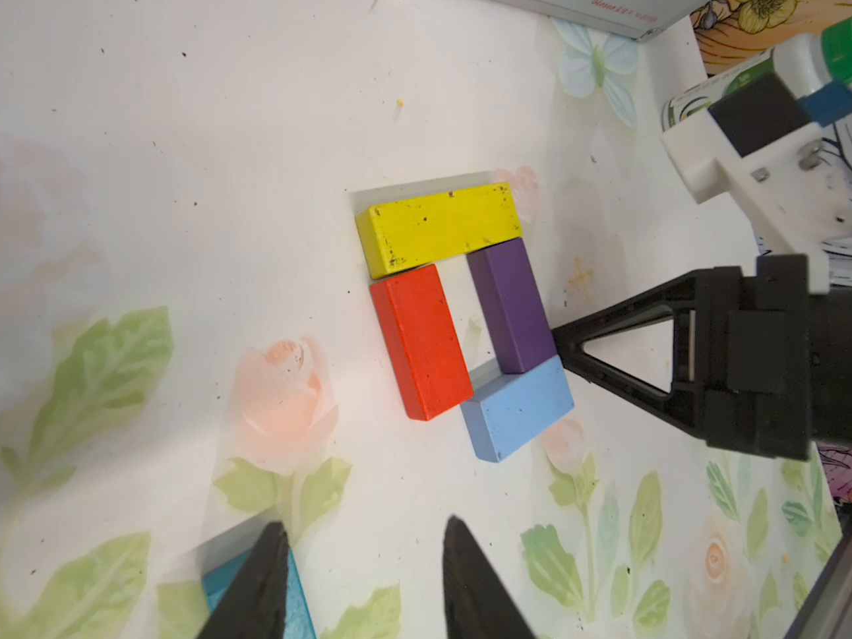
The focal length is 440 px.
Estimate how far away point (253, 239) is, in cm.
18.2
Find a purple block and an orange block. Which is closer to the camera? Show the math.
Purple block: at (508, 291), depth: about 22.3 cm
Orange block: at (433, 380), depth: about 19.3 cm
Compare the depths: 19.3 < 22.3
Closer to the camera: orange block
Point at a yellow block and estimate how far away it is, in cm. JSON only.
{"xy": [420, 231], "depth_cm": 20.3}
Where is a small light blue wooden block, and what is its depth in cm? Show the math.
Pixel: (517, 404)
Opposite edges: (499, 376), (536, 436)
Apparent size = sqrt((536 - 499)^2 + (436 - 376)^2) = 70 px
Real size: about 3.3 cm
Distance from the camera = focal length * real size / apparent size = 440 * 3.3 / 70 = 20.7 cm
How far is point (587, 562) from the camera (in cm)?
23.9
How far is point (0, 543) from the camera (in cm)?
13.2
